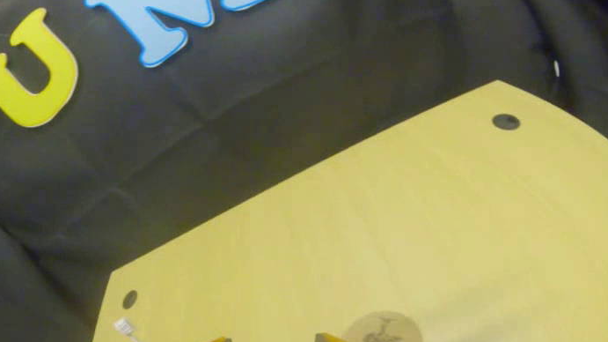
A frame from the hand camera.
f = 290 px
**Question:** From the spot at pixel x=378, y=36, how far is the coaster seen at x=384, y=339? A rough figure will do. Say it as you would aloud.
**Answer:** twenty-three inches

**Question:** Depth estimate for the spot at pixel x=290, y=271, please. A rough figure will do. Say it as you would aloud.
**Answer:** fifteen inches

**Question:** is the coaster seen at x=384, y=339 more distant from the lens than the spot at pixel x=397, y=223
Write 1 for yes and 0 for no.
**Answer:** 0

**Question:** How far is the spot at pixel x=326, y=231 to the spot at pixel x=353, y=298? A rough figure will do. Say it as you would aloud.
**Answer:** six inches

